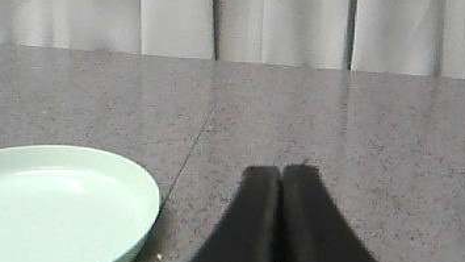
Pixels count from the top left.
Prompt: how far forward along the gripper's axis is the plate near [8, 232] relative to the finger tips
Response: Estimated 0.253m.

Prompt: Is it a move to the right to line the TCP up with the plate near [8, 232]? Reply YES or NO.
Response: NO

